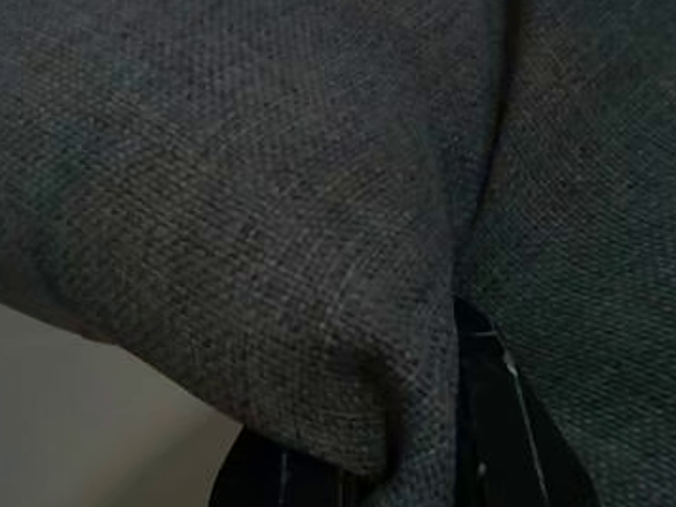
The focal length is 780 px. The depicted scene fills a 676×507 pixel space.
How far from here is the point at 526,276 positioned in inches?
4.03

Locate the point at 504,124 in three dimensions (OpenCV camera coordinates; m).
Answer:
(0.024, -0.019, 0.112)

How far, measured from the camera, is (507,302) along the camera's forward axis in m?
0.102

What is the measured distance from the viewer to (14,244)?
7.6 cm

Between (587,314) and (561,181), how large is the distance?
0.066ft

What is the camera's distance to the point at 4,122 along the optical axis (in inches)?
3.01

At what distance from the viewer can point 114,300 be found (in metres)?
0.071

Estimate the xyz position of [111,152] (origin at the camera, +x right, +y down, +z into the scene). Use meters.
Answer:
(-0.021, -0.009, 0.071)

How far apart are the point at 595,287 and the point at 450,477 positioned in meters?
0.039

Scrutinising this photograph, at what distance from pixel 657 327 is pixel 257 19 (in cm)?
5.8

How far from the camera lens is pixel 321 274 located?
0.218 feet

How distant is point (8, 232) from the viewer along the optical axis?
76 millimetres

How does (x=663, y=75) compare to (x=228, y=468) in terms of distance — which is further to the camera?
(x=663, y=75)

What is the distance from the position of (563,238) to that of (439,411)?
0.042 m

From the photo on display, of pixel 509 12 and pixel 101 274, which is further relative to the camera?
pixel 509 12

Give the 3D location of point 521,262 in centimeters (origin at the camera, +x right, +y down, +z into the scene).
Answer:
(2.4, 0.1, 10.4)

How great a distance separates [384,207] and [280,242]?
0.039 ft

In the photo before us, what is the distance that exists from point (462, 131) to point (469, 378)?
41 millimetres

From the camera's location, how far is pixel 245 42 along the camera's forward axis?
80mm

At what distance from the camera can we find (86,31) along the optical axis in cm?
8.0
